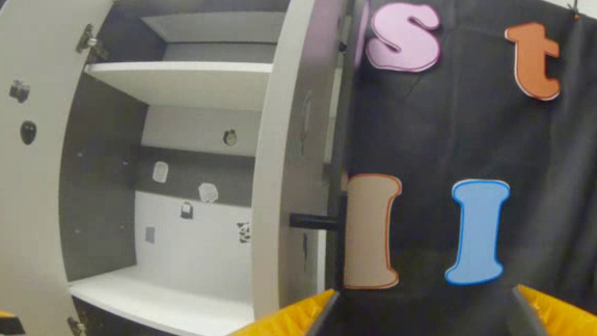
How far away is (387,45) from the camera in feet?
2.654

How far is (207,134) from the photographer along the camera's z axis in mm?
756

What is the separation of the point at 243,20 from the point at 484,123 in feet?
2.162

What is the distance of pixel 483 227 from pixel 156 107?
2.971 feet

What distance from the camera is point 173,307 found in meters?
0.565

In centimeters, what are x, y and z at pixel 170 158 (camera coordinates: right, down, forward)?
(-31.2, -2.3, 76.2)

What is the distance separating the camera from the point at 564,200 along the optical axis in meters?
0.673

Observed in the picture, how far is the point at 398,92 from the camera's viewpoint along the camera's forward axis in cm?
80.6

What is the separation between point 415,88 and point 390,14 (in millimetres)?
265

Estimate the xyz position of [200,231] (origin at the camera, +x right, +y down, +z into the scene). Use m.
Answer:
(-0.237, 0.163, 0.750)

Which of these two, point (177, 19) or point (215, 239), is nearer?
point (177, 19)

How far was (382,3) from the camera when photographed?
2.742ft

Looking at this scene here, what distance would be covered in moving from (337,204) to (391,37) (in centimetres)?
61.4

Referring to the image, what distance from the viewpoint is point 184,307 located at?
0.586 meters

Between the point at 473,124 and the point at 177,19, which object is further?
the point at 473,124

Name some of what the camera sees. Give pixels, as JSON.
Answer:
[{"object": "dark knob", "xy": [315, 222]}]

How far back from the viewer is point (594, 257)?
0.631 metres
